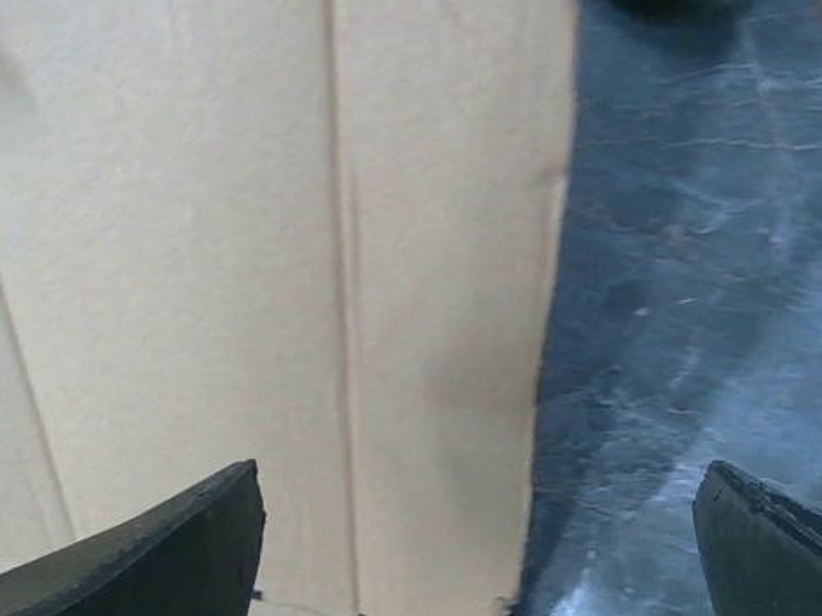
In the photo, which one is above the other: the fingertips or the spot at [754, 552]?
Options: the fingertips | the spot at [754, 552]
the fingertips
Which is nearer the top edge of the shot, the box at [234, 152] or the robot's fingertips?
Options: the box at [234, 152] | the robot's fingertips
the box at [234, 152]
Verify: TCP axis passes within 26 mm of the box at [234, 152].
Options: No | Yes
No
